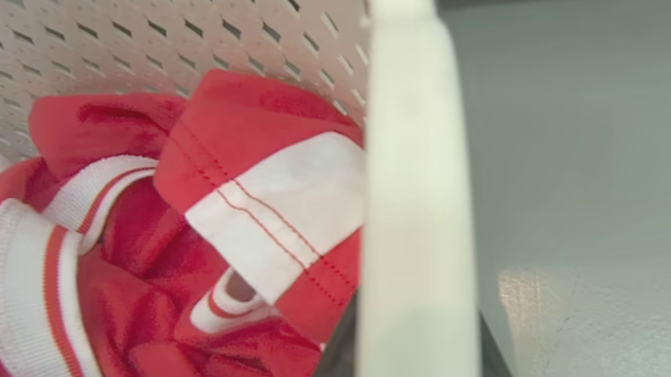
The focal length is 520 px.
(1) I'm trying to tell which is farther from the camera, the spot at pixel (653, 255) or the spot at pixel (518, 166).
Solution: The spot at pixel (518, 166).
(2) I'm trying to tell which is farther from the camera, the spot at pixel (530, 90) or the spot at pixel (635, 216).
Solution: The spot at pixel (530, 90).
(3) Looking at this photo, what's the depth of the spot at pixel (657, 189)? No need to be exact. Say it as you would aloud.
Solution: Nineteen centimetres.
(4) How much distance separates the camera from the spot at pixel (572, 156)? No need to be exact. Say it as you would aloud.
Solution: Twenty centimetres.
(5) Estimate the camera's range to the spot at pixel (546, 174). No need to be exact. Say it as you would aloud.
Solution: Twenty centimetres.
